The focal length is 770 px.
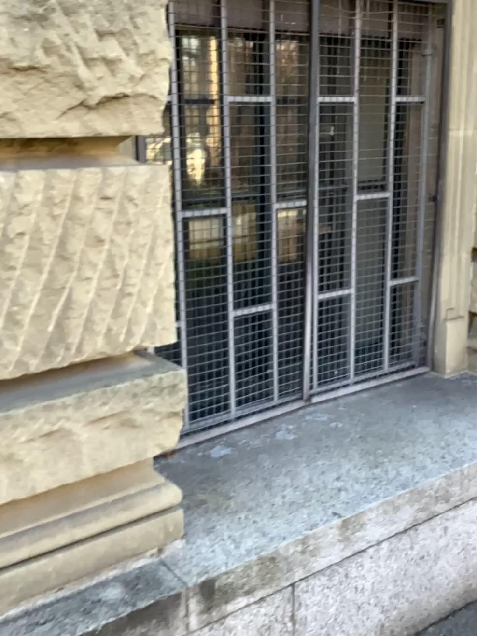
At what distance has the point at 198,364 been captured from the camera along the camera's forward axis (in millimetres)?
2632

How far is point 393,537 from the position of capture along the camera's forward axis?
236cm

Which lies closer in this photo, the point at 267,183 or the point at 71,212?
the point at 71,212

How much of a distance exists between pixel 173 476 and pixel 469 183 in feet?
5.51

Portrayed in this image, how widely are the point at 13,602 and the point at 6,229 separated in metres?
0.85

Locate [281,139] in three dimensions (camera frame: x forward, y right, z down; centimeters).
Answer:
(270, 15, -63)

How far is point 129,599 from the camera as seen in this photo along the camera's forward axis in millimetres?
1849

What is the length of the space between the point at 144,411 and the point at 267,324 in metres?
1.04

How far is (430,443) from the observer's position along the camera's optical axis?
2.66m

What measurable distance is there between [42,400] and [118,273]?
33cm

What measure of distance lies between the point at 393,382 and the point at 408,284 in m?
0.41

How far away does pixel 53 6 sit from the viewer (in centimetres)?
156

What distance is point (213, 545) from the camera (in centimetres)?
205

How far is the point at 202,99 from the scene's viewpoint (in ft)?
7.96

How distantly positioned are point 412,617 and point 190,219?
1.46m

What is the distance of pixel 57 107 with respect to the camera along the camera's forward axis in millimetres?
1612

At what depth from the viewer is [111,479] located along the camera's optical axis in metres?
1.96

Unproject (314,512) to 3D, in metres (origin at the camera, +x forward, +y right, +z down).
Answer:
(2.21, 0.21, 0.55)

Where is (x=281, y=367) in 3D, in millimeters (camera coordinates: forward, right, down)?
(2947, 164, 188)
